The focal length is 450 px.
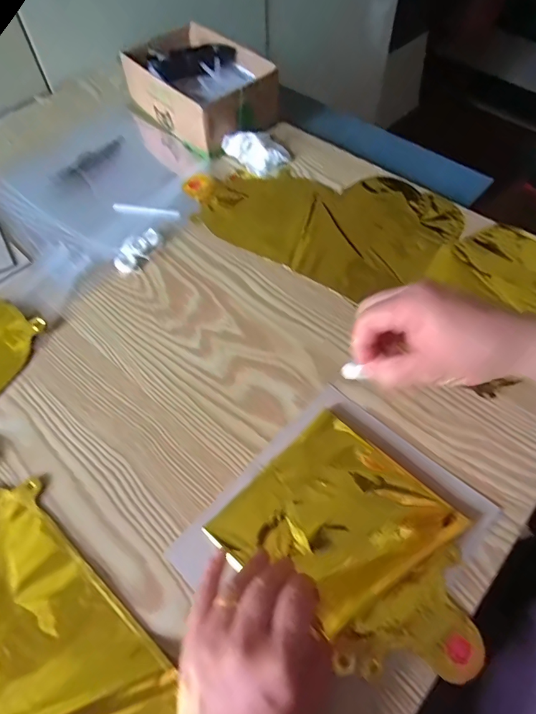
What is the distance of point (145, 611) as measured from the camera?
310 mm

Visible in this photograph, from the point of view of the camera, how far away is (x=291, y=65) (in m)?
1.643

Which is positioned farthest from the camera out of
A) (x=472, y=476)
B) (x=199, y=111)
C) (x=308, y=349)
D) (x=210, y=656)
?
(x=199, y=111)

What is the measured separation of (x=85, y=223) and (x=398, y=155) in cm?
41.6

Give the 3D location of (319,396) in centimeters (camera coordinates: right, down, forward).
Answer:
(4.5, 3.5, 39.5)

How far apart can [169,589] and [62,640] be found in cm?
7.5

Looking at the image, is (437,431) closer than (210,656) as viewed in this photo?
No

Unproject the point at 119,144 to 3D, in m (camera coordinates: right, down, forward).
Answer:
(-0.200, -0.286, 0.606)

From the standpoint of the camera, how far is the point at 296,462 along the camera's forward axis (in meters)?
0.356

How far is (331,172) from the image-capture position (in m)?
0.560

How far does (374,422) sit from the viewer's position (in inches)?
14.98

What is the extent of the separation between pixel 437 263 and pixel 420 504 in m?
0.262

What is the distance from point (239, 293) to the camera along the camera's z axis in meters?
0.464

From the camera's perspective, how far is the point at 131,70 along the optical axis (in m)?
0.595

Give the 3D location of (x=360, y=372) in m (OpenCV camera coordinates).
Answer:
(0.069, 0.011, 0.333)

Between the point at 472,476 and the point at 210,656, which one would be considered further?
the point at 472,476

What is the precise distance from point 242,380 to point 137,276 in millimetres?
174

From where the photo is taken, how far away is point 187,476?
1.190 feet

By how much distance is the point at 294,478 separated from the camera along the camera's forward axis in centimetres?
35.0

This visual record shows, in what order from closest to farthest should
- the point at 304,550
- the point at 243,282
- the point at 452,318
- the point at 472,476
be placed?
the point at 452,318
the point at 304,550
the point at 472,476
the point at 243,282

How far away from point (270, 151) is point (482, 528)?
474 millimetres

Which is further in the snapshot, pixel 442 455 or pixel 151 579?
pixel 442 455

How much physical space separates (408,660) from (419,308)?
0.751 ft
